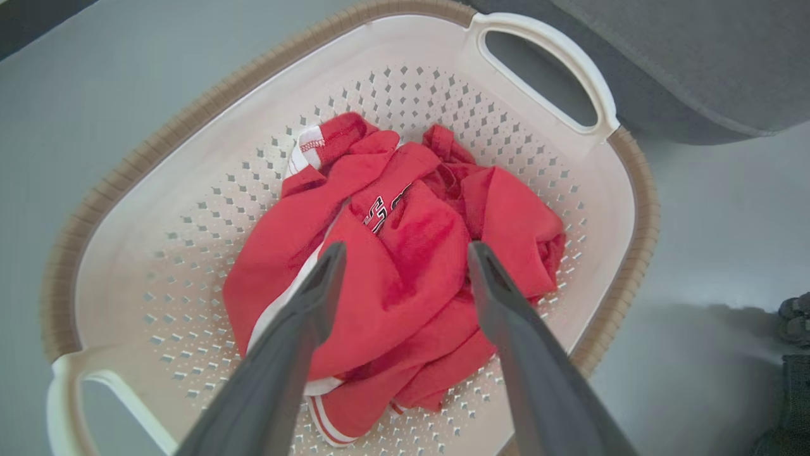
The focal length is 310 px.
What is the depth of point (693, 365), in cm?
30.5
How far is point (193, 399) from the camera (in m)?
0.161
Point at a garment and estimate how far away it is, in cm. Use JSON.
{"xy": [406, 200], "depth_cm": 24.8}
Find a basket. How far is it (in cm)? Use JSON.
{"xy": [392, 62], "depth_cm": 22.8}
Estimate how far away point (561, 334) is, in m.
0.167
